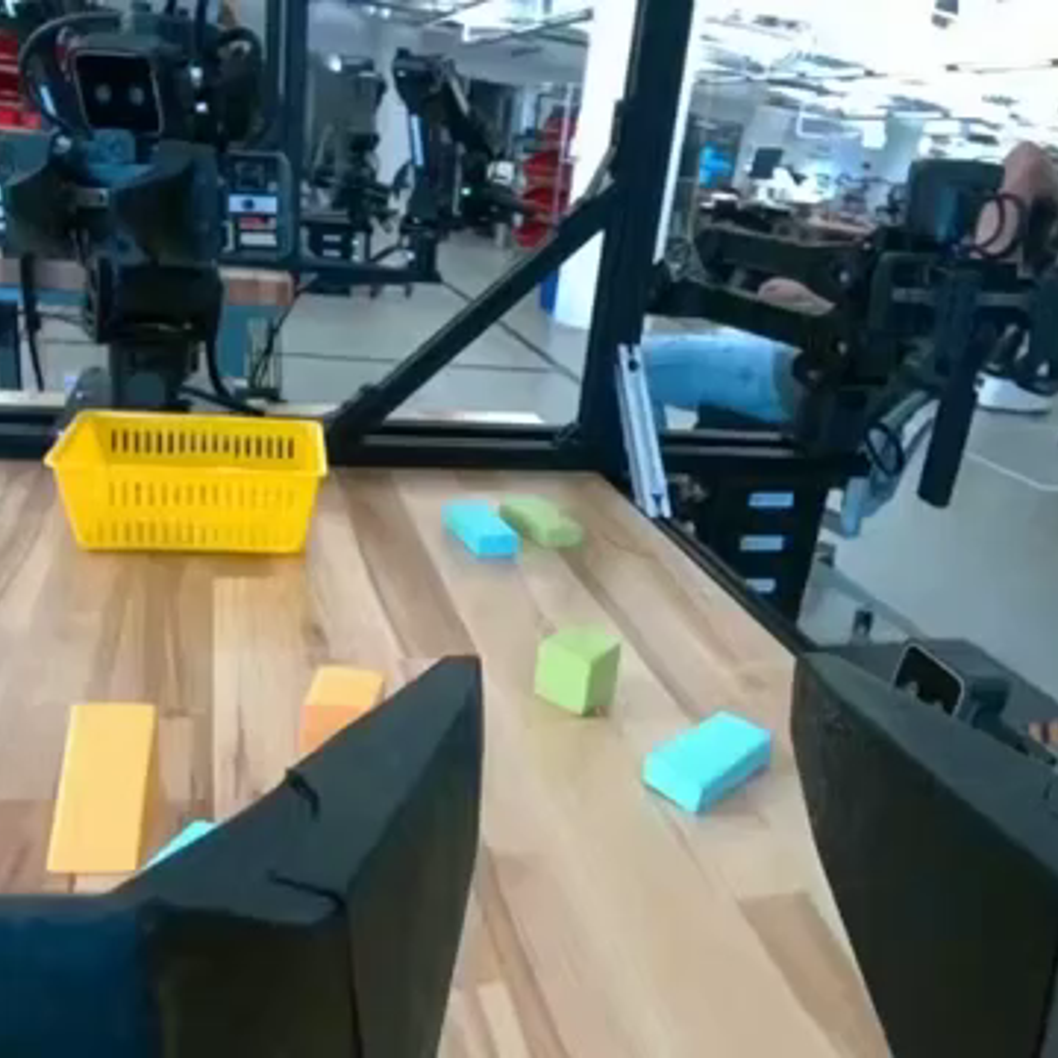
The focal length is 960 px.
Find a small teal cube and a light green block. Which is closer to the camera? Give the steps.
Small teal cube: pixel (712, 759), depth ≈ 41.4 cm
Light green block: pixel (574, 680), depth ≈ 45.7 cm
Depths: 41.4 < 45.7
Closer to the camera: small teal cube
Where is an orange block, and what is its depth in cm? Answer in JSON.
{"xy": [345, 689], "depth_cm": 39.8}
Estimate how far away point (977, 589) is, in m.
3.04
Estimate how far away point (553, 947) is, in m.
0.32
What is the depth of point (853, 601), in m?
2.77
